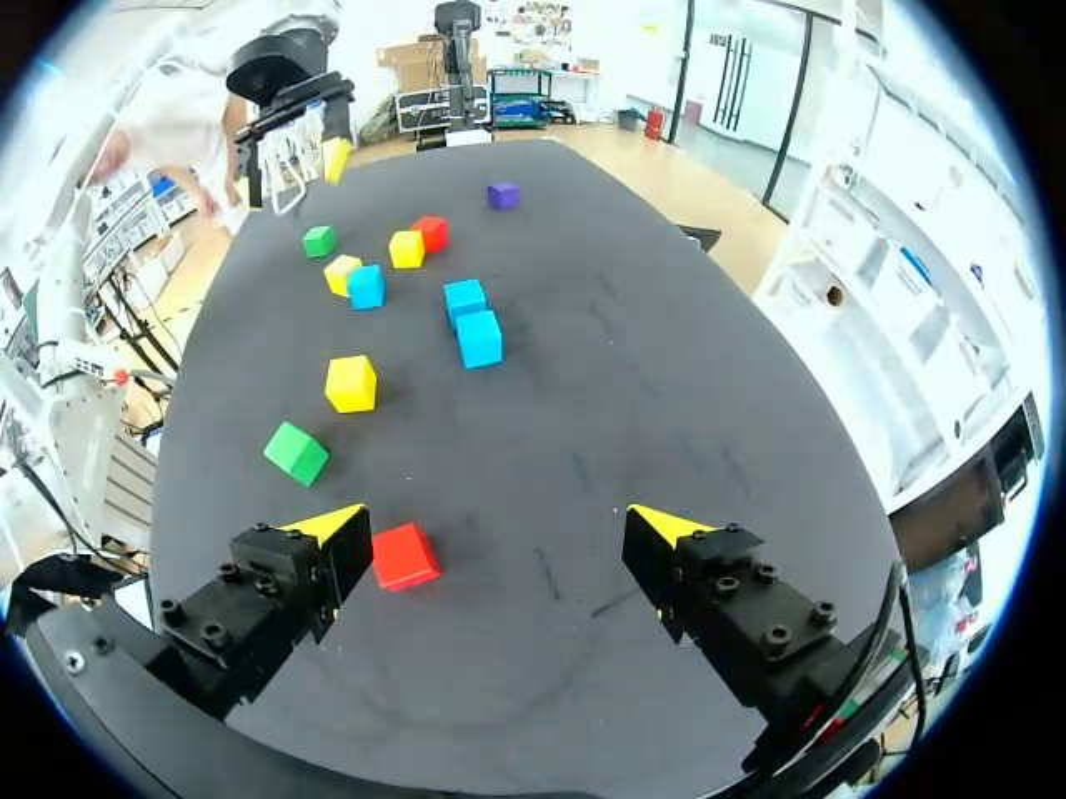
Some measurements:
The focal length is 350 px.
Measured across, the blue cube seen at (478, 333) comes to 32mm.
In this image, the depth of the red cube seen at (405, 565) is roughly 163mm.
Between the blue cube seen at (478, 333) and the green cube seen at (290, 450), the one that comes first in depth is the green cube.
